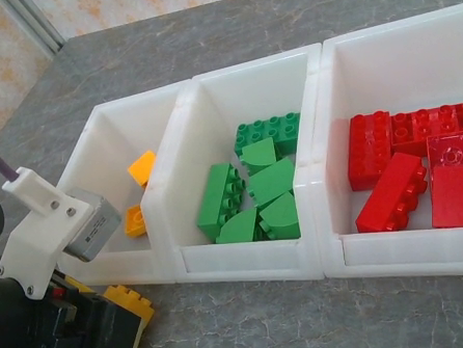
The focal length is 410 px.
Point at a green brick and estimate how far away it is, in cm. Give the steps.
Location: (223, 193)
Edges: (202, 197), (238, 207)
Size in pixels = √((238 − 202)² + (207 − 197)²) = 37 px
Actual size ≈ 3.3 cm
Depth = focal length × actual size / size in pixels = 410 × 3.3 / 37 = 36.6 cm
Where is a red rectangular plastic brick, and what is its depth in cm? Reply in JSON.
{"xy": [393, 198], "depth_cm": 26.9}
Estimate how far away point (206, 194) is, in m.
0.35
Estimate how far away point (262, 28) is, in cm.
51.6
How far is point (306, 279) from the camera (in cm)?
27.6
